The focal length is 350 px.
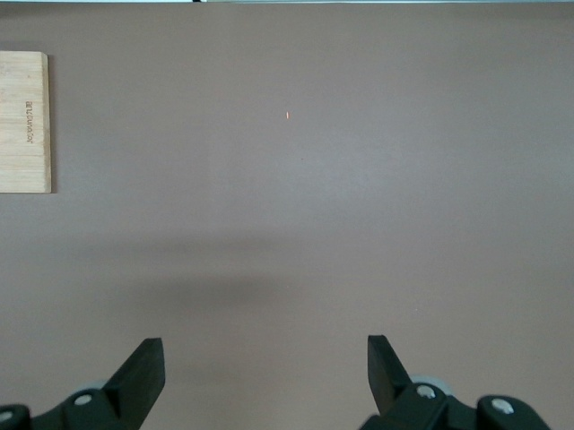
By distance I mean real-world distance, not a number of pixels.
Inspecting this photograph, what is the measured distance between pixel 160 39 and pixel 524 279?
0.772 metres

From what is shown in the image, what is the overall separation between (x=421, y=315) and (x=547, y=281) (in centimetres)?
23.5

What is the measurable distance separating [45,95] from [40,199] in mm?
181

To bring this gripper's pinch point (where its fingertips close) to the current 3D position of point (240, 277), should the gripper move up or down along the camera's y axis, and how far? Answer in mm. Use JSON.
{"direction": "down", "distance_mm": 49}

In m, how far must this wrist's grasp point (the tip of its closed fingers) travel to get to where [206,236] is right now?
0.473

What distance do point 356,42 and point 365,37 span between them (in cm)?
1.8

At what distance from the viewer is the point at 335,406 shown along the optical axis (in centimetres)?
63.8

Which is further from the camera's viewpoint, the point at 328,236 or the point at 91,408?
the point at 328,236

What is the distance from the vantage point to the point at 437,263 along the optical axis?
62.0 centimetres

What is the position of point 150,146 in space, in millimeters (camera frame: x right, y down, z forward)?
(-244, -123, 606)

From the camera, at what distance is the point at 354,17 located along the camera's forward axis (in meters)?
0.590

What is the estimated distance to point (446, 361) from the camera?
2.072ft

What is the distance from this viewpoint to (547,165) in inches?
23.88

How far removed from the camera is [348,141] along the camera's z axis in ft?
1.985

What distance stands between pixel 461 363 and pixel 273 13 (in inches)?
27.84

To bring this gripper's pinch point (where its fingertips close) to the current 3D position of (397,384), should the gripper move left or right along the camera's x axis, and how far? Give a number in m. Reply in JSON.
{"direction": "right", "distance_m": 0.046}

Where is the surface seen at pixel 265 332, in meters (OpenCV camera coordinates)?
(-0.042, 0.212, 0.629)

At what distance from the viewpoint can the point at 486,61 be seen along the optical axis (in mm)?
595

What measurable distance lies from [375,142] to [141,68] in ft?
1.398

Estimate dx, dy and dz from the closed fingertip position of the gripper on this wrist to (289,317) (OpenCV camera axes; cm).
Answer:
(1.1, 12.3, 46.3)

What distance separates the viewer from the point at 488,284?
24.48 inches

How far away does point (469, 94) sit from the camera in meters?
0.599

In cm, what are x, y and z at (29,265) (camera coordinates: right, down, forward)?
(-47.0, 8.9, 62.1)

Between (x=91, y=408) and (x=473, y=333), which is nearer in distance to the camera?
(x=91, y=408)
